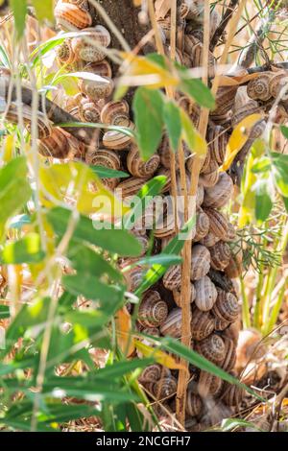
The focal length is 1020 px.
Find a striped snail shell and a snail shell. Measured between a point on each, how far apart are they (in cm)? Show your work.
Striped snail shell: at (106, 163), depth ≈ 49.4 cm
Snail shell: at (90, 44), depth ≈ 48.0 cm
Difference across the image ≈ 5.5 cm
Depth difference = 49.4 - 48.0 = 1.4 cm
Total distance = sqrt(difference across the image^2 + depth difference^2) = sqrt(5.5^2 + 1.4^2) = 5.7 cm
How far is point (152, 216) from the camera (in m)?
0.496
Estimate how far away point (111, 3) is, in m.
0.498
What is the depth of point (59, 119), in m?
0.487
